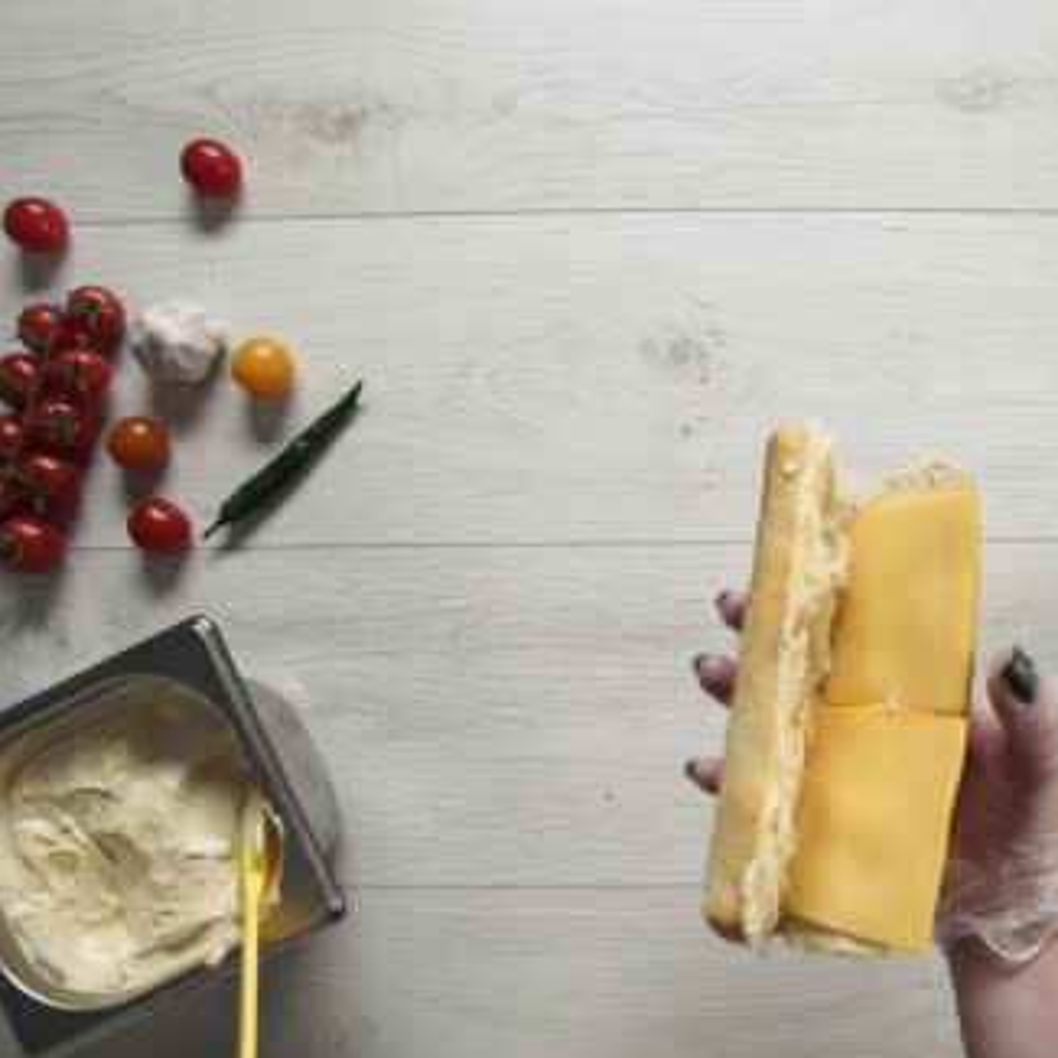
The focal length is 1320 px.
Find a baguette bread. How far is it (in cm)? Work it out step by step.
Position in the image: (848, 708)
Edges: (815, 948), (874, 493)
Apparent size = √((874 - 815)² + (948 - 493)²) = 459 px
Physical size ≈ 21.2 cm
Distance from the camera = focal length · physical size / apparent size = 1320 · 21.2 / 459 = 61.0 cm
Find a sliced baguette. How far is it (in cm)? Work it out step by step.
Position in the image: (776, 678)
Edges: (737, 939), (808, 424)
Apparent size = √((808 - 737)² + (939 - 424)²) = 520 px
Physical size ≈ 23.2 cm
Distance from the camera = focal length · physical size / apparent size = 1320 · 23.2 / 520 = 58.9 cm
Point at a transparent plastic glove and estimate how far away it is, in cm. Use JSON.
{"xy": [991, 815], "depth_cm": 72.6}
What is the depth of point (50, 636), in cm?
86.8
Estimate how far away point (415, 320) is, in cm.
88.4
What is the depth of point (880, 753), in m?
0.613
